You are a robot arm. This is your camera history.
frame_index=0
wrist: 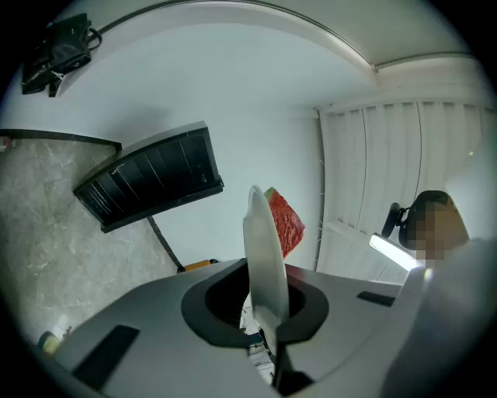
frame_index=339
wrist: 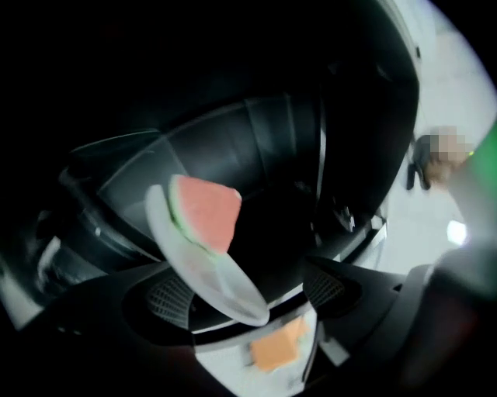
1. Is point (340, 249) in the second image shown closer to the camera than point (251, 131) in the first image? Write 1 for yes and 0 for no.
1
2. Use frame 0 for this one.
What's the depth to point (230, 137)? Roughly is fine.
Approximately 1.3m.
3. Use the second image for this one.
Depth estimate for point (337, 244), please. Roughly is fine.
Approximately 0.2m.
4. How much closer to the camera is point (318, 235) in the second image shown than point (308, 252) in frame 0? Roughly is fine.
2.0m.
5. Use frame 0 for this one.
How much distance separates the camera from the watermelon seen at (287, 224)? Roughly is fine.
Approximately 0.1m.
